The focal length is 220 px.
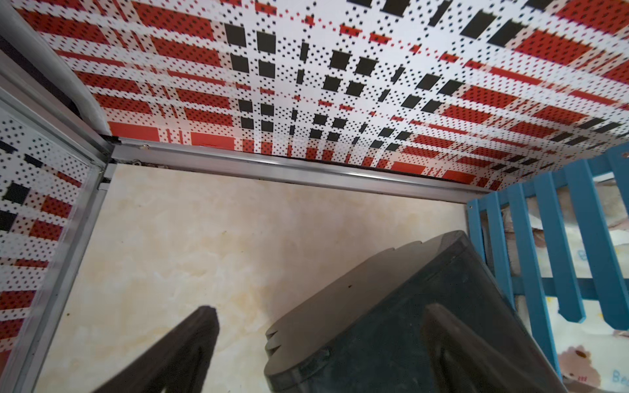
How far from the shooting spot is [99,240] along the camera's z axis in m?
0.28

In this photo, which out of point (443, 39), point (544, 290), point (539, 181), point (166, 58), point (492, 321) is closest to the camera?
point (492, 321)

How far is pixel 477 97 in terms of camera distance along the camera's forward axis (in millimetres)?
281

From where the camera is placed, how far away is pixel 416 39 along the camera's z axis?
21.6 cm

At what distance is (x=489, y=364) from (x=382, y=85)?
0.27 m

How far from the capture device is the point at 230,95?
11.91 inches

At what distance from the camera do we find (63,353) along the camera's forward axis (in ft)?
0.80

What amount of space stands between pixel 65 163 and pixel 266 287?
1.074 feet

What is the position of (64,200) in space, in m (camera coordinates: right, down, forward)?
(-0.364, 0.009, 0.316)

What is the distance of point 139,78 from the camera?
0.28 m

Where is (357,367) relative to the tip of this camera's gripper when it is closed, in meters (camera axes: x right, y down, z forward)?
(0.024, 0.048, 0.038)

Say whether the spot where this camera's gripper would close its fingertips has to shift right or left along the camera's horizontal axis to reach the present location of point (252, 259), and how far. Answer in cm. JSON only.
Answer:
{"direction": "left", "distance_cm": 9.3}

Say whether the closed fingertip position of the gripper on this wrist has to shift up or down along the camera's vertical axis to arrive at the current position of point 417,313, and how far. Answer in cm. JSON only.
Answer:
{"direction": "down", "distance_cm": 2.6}

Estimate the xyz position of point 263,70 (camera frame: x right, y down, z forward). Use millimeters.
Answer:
(-64, -137, 263)

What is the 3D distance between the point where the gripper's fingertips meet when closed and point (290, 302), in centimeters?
23.5

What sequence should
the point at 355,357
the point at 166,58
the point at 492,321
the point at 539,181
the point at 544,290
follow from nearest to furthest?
the point at 355,357 < the point at 492,321 < the point at 166,58 < the point at 544,290 < the point at 539,181

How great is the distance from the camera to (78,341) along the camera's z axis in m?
0.25

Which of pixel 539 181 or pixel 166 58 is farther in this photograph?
pixel 539 181

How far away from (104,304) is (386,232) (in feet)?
1.29

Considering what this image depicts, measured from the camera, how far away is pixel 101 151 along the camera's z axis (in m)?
0.34

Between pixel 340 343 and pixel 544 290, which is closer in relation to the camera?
pixel 340 343

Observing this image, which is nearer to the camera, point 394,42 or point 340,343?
point 340,343

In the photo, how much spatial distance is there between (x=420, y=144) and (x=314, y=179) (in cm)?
19.3

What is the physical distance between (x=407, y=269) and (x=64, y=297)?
0.40 m

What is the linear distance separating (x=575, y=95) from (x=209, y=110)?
1.562 ft

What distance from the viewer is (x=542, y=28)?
0.653 ft

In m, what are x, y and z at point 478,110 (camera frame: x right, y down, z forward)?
(0.219, -0.107, 0.303)
